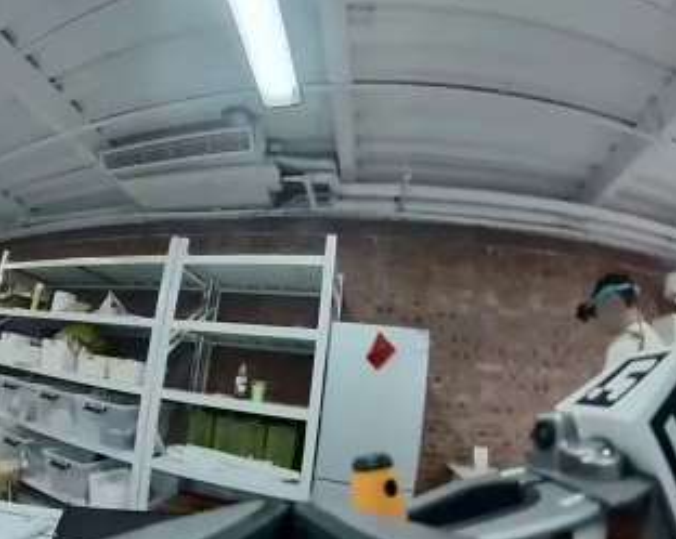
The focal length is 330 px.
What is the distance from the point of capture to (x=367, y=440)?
4.988 ft

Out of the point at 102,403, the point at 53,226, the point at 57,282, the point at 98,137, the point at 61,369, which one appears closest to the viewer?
the point at 102,403

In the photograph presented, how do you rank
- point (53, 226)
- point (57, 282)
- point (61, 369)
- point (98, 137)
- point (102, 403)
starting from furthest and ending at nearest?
point (53, 226) → point (57, 282) → point (98, 137) → point (61, 369) → point (102, 403)

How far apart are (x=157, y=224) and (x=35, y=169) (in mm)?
1475

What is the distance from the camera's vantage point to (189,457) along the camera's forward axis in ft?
4.98

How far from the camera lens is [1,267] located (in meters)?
2.08

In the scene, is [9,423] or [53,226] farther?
[53,226]

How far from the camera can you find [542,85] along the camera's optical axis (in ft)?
5.97

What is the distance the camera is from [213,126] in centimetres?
230.2

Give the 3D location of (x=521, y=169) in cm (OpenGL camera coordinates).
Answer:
(143.9, 81.5, -251.8)

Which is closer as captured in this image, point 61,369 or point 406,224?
point 61,369

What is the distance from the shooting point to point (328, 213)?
2.60m

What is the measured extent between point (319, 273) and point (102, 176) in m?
2.48

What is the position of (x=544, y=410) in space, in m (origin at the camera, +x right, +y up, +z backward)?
(1.533, -0.936, -2.084)

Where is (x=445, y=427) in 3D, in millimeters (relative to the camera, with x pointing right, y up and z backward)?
(775, -1056, -2075)

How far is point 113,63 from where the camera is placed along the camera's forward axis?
1680 millimetres

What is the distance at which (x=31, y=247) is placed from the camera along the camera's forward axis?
296.0cm

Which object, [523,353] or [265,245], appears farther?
[265,245]

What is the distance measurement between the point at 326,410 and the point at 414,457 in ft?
1.71

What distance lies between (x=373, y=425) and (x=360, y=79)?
78.14 inches

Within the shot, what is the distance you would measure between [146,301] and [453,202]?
2.60 metres

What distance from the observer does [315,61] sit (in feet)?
6.06

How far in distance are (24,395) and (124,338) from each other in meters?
0.94
